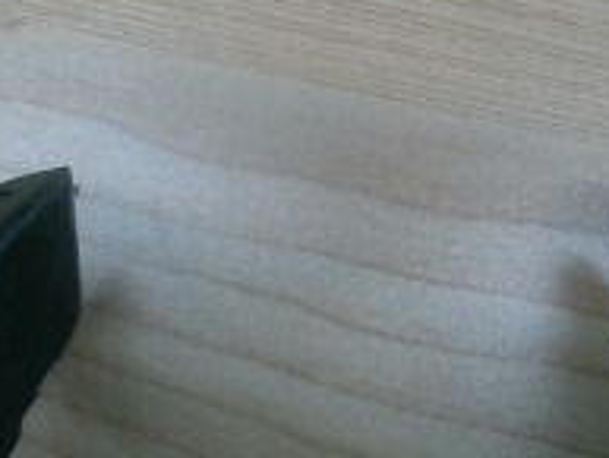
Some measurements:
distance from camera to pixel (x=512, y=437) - 10 cm
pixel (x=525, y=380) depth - 10 cm
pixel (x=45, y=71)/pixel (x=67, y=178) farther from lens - pixel (x=45, y=71)
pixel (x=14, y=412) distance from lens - 7 cm
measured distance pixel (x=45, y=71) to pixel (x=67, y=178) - 4 cm
